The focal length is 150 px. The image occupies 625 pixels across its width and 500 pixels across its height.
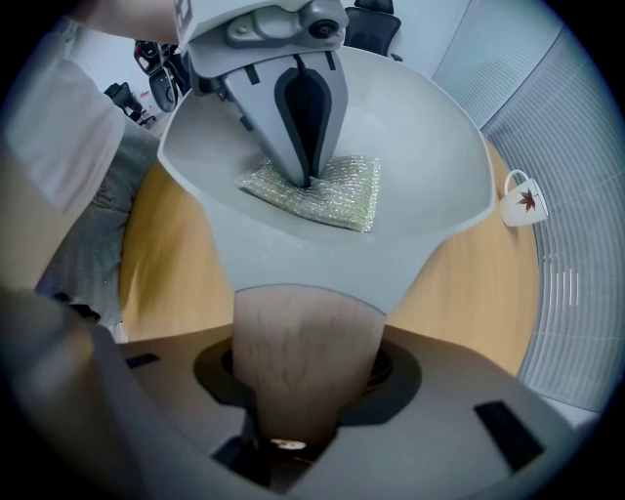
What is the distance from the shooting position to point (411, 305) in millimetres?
140

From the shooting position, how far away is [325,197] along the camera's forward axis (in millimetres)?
107

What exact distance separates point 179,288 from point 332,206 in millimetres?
203

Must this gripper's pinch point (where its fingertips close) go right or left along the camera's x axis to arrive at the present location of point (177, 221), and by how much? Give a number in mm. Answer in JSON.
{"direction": "left", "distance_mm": 178}

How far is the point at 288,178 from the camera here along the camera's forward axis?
0.361 feet

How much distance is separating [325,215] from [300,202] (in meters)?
0.023

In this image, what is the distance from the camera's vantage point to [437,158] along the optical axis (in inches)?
4.90

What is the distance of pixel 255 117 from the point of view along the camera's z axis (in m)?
0.069

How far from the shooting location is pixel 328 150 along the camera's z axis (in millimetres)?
107

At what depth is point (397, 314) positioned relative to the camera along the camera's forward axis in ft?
0.450

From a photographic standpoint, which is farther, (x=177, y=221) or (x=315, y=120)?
(x=177, y=221)

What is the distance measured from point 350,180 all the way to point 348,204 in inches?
1.02

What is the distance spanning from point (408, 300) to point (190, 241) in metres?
0.268

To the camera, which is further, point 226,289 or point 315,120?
point 226,289

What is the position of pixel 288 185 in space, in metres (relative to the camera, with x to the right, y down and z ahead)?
(-0.018, -0.049, 0.115)

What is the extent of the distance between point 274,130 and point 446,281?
0.777 feet

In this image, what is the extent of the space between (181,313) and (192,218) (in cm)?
12.4

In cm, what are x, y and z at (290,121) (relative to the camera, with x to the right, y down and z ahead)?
(-1.3, -7.9, 7.8)

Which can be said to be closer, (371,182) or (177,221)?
(371,182)

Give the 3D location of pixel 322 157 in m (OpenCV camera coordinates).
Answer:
(0.010, -0.069, 0.106)

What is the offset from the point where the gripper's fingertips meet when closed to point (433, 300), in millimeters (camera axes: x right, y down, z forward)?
(153, 13, 34)

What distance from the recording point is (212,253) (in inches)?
6.01

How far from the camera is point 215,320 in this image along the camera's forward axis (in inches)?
5.40

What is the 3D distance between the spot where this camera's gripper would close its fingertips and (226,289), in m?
0.093
